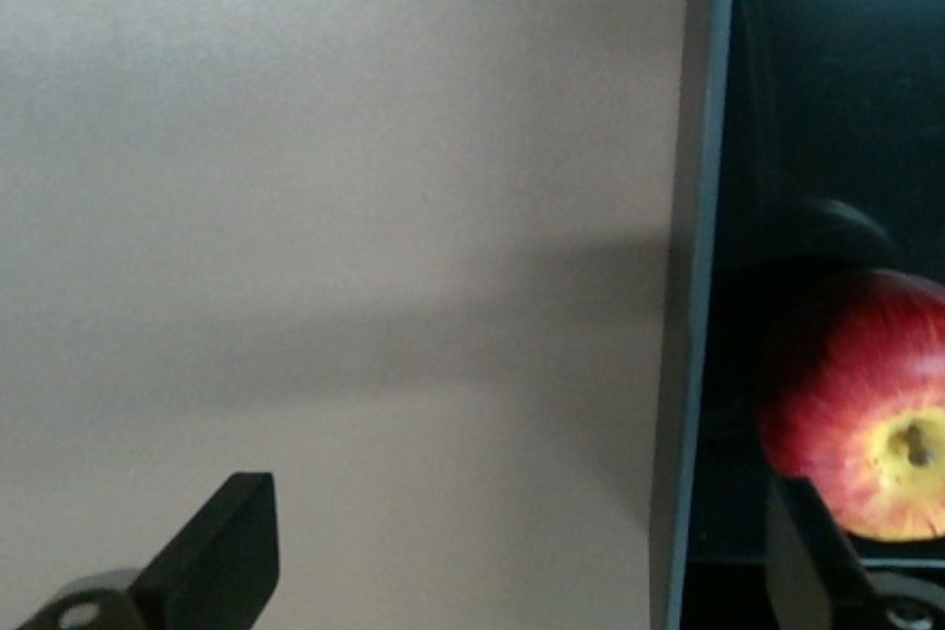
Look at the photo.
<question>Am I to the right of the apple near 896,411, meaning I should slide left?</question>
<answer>no</answer>
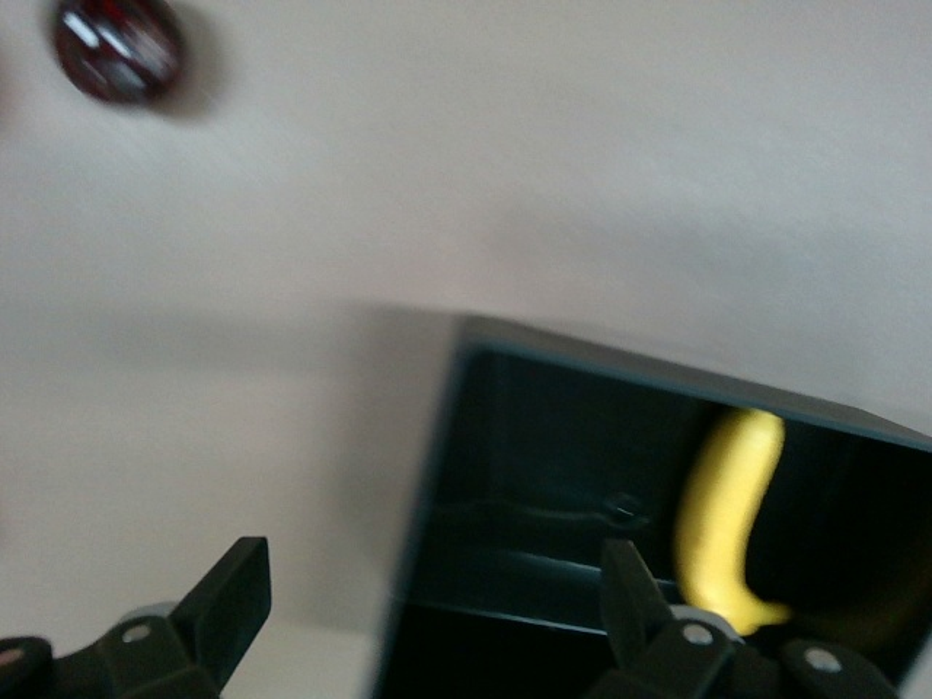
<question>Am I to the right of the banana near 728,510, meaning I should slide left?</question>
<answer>no</answer>
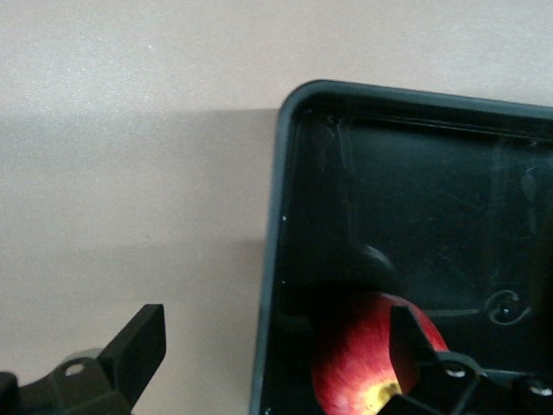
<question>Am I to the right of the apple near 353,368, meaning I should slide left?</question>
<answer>no</answer>
